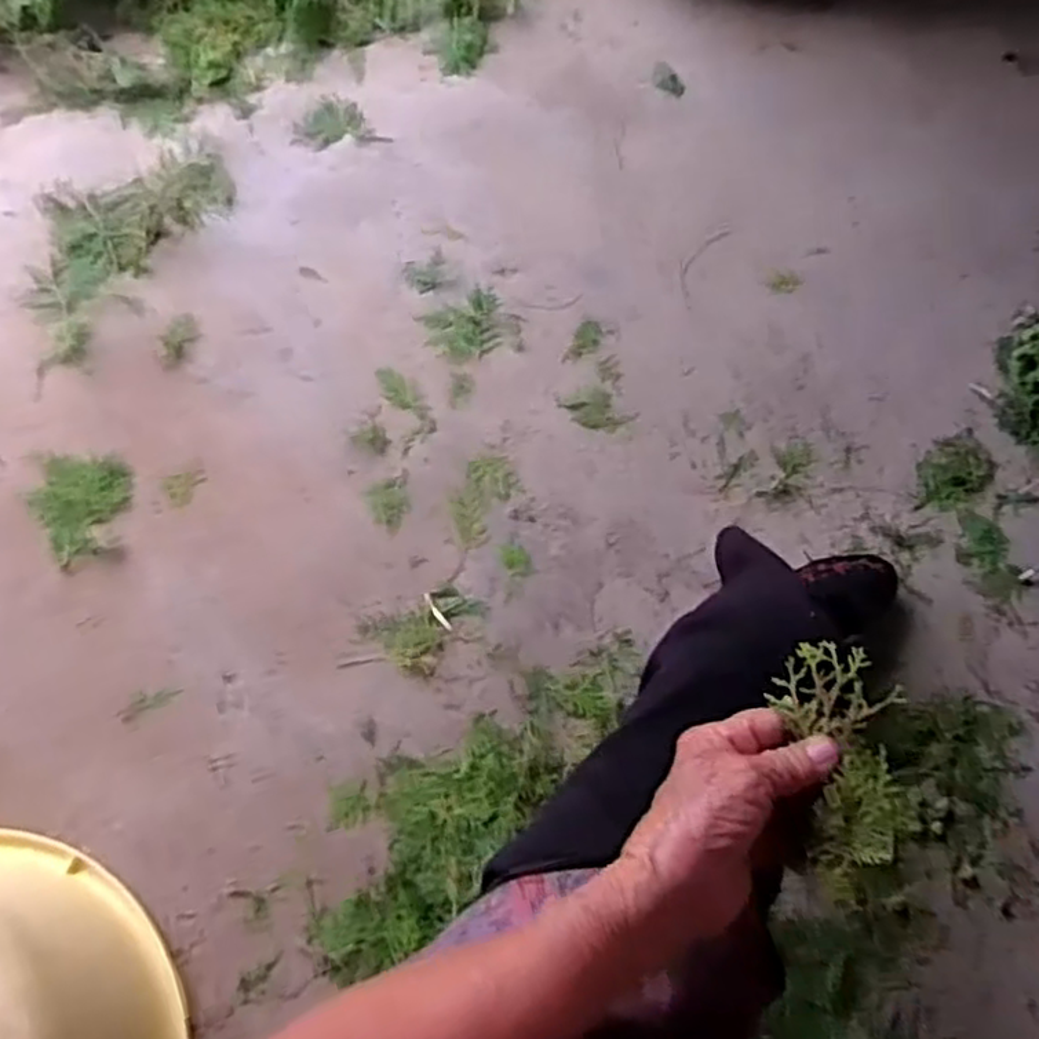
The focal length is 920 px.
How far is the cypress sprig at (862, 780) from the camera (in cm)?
44.1
